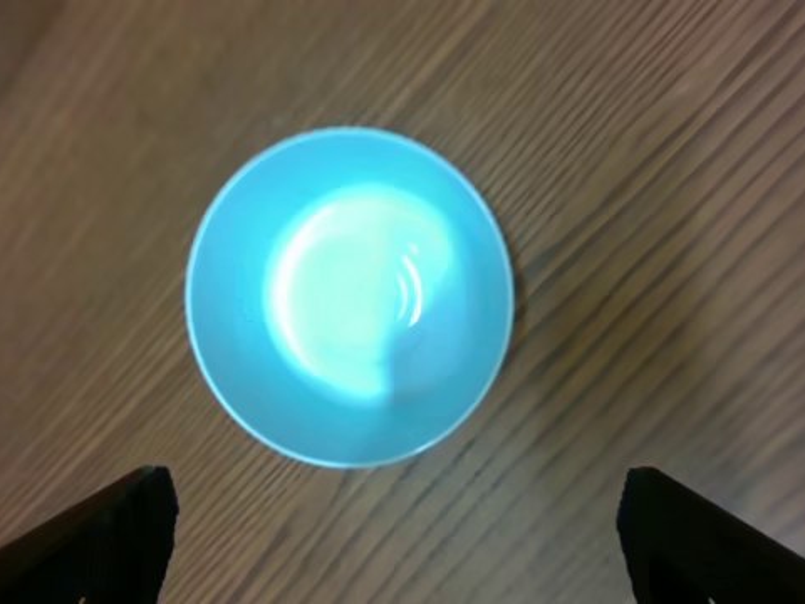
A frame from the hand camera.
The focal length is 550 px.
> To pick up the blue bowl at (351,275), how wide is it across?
About 122 millimeters.
